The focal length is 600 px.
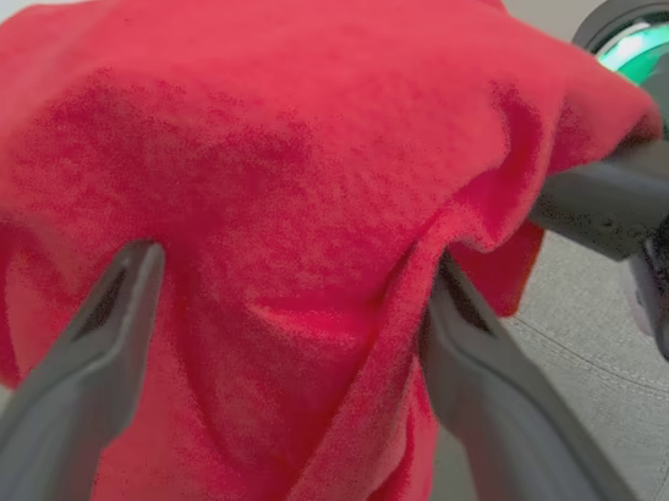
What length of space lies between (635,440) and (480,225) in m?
0.364

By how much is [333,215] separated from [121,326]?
0.036m

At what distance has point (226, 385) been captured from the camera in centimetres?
10.8

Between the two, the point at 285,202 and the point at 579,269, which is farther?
the point at 579,269

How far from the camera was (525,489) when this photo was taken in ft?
0.231

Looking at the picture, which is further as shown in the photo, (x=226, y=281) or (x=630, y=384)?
(x=630, y=384)

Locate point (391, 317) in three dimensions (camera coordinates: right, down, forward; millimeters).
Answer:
(9, 10, 98)

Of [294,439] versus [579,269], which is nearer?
[294,439]

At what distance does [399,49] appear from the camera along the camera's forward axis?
0.324ft

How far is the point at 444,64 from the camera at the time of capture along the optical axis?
0.099 meters

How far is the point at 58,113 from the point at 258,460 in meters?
0.073

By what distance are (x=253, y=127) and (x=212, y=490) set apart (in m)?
0.073

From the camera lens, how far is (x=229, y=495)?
11.8cm

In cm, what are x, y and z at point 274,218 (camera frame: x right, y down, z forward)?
(-1.0, -0.5, 9.4)

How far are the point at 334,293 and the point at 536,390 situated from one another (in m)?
0.034

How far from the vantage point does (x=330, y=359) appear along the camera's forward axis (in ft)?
0.331

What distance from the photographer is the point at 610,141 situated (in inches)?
4.79

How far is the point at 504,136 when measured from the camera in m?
0.104

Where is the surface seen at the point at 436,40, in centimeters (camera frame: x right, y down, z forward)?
(1.7, -3.6, 10.3)

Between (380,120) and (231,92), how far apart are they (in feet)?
0.077

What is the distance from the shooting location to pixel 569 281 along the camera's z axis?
1.416 ft
